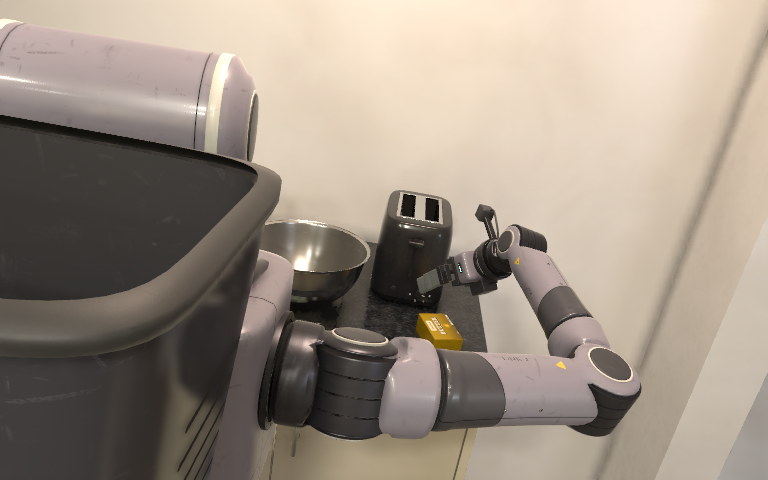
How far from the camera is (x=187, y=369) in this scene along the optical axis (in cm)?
28.0

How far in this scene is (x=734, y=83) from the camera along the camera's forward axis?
57.20 inches

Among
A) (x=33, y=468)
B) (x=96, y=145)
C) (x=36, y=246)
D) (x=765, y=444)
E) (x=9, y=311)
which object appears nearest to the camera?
(x=9, y=311)

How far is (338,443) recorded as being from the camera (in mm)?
1220

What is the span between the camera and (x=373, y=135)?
5.132 feet

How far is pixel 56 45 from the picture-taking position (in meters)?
0.503

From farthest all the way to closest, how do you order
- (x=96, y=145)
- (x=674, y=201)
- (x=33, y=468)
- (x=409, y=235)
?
(x=674, y=201), (x=409, y=235), (x=96, y=145), (x=33, y=468)

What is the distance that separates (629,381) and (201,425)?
0.495 metres

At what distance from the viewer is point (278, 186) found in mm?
373

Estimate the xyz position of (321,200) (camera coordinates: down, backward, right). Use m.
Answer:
(-0.108, -1.640, -0.171)

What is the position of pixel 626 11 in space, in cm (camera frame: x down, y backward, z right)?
(-54.0, -141.3, 57.3)

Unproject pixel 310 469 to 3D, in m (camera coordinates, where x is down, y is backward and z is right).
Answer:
(0.480, -1.250, -0.154)

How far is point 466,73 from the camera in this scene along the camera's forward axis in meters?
1.491

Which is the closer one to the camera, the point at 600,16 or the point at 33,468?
the point at 33,468

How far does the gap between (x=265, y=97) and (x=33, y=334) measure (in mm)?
1425

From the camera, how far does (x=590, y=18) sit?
142.4 cm

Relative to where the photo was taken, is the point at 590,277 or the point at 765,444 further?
the point at 765,444

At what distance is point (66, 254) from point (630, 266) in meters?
1.508

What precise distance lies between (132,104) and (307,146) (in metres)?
1.097

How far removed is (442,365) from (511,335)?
1.197 m

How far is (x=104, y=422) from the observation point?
23.2cm

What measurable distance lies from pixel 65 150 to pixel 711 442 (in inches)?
63.33

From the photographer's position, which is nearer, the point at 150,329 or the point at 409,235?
the point at 150,329
